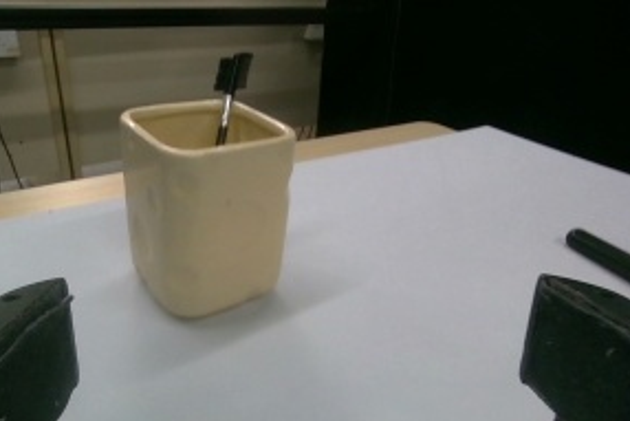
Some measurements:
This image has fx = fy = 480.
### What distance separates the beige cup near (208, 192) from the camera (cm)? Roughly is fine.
24

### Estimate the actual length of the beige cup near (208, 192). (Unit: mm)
131

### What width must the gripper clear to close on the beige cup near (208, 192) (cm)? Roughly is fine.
9

